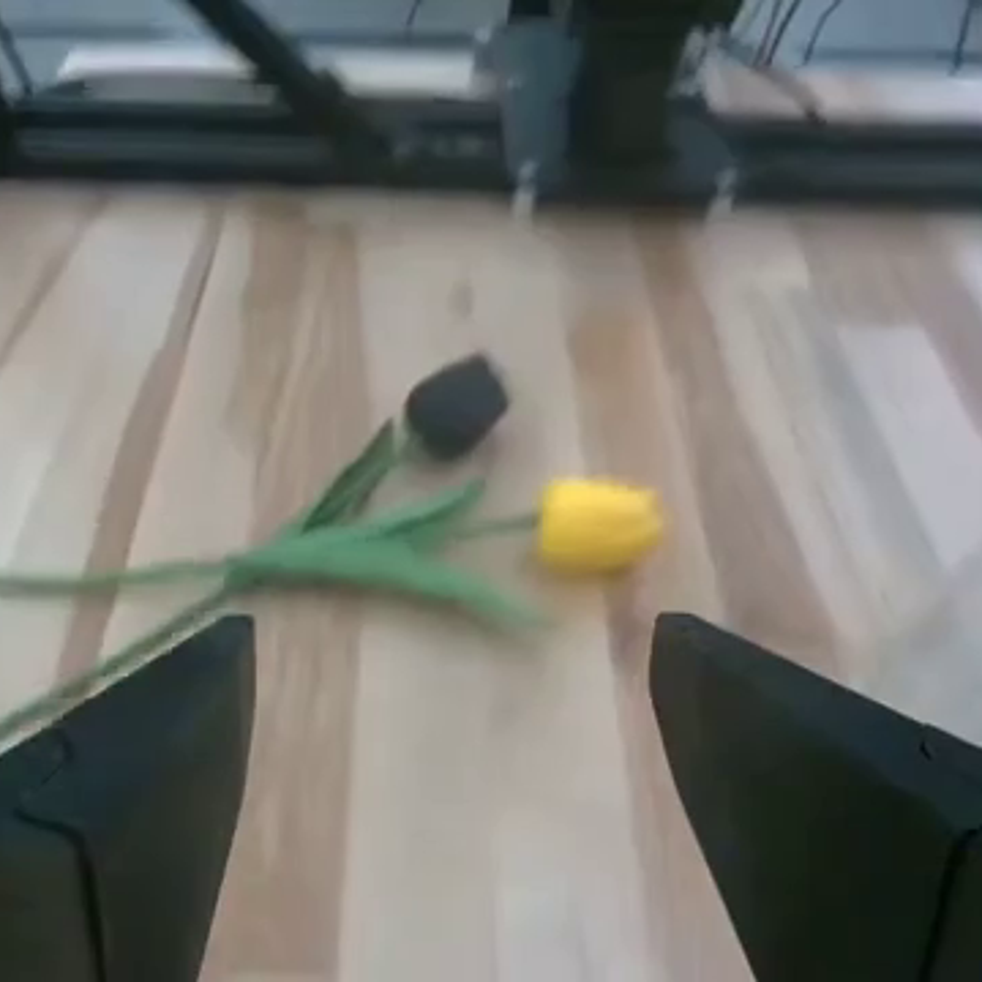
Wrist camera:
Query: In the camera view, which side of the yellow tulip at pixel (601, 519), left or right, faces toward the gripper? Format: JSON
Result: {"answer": "left"}
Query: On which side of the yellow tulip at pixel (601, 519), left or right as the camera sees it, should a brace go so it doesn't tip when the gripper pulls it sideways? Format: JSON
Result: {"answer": "left"}
